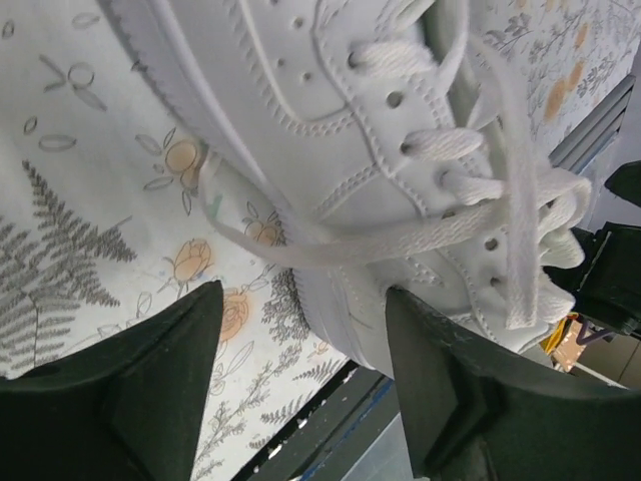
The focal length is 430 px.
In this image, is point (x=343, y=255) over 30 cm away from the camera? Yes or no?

no

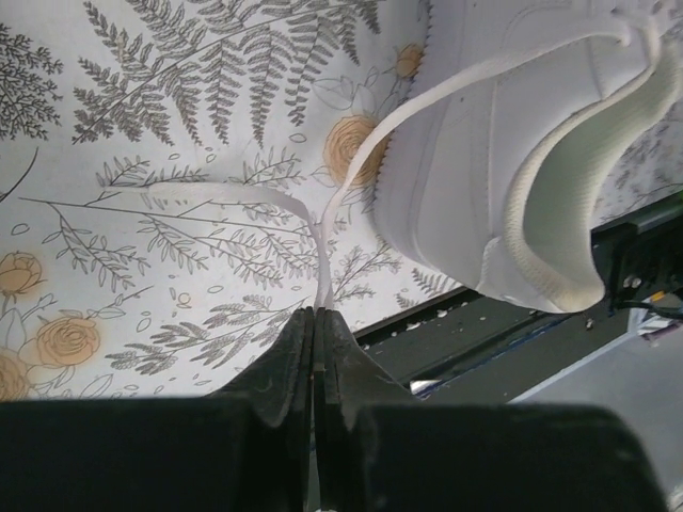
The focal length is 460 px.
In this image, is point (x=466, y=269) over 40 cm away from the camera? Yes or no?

no

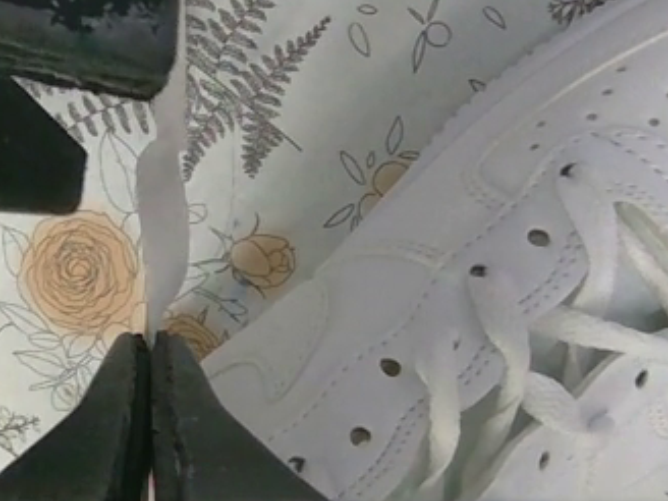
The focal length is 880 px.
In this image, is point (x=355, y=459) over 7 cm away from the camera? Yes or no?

yes

